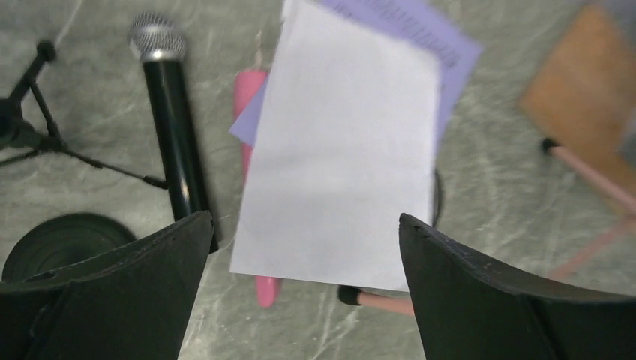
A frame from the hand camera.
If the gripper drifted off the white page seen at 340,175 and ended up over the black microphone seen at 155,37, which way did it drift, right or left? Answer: left
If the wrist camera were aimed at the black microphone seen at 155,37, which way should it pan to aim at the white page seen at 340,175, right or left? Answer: right
